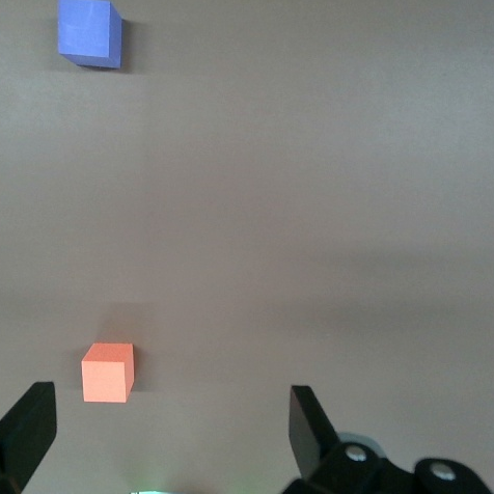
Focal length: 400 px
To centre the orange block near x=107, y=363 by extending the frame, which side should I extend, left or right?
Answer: left
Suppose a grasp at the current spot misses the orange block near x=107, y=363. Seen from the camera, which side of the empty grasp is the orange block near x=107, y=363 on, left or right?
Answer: left
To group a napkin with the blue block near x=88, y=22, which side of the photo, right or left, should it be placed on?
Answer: left
